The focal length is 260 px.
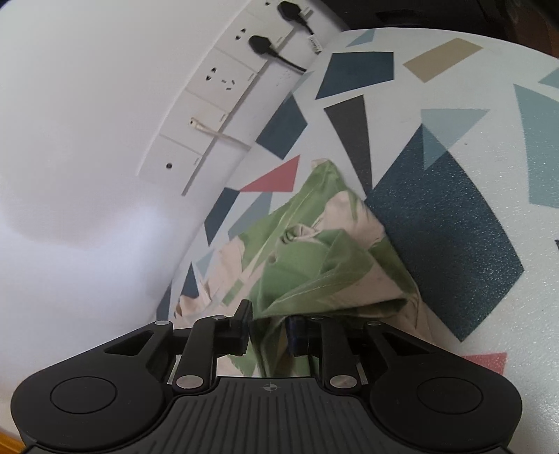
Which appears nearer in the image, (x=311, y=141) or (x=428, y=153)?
(x=428, y=153)

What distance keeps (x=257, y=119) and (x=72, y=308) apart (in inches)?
21.99

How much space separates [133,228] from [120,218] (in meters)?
0.03

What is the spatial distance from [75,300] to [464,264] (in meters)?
0.65

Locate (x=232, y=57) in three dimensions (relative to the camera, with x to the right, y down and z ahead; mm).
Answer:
(-50, -289, 337)

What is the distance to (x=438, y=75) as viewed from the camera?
0.17 metres

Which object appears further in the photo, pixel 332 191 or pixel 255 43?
pixel 255 43

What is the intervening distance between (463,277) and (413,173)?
0.304 ft

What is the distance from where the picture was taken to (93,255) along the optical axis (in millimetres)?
437

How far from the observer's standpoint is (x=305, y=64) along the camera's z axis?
378 millimetres

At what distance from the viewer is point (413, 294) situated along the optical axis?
0.433ft

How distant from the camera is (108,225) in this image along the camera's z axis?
1.377 feet

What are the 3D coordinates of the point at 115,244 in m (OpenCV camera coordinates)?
(-0.281, 0.003, 0.442)

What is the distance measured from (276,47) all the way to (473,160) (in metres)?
0.35

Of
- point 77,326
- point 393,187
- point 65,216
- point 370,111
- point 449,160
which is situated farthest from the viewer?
point 77,326

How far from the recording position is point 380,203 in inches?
7.88

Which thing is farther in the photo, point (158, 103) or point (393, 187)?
point (158, 103)

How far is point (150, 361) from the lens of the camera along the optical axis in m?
0.06

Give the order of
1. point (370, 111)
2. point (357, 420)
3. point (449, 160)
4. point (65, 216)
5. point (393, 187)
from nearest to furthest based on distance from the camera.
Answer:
point (357, 420) → point (449, 160) → point (393, 187) → point (370, 111) → point (65, 216)

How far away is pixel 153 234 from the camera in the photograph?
18.08 inches

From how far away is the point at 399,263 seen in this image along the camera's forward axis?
0.517 ft

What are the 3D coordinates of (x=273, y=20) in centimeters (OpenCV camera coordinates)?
(1.3, -35.9, 31.6)

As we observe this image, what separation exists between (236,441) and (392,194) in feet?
0.66
